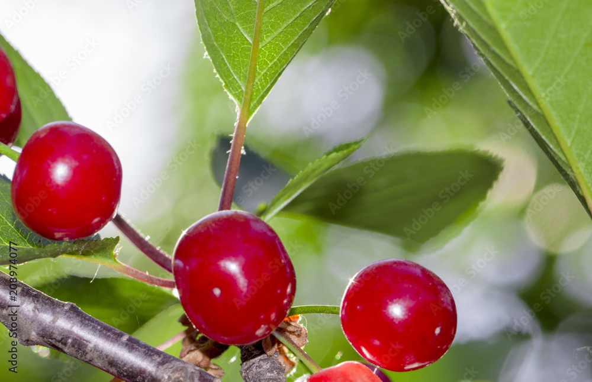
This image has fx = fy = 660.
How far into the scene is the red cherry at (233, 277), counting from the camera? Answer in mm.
Its depth is about 82 millimeters.
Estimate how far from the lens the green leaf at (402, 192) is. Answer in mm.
Its depth is about 131 millimeters.
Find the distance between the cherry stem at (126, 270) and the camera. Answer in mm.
Close to 104 millimeters.
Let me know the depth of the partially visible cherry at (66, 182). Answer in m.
It's roughly 0.087 meters from the lens.
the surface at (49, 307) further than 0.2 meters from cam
No.
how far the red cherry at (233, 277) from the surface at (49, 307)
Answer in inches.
Around 1.2 inches, point to point.
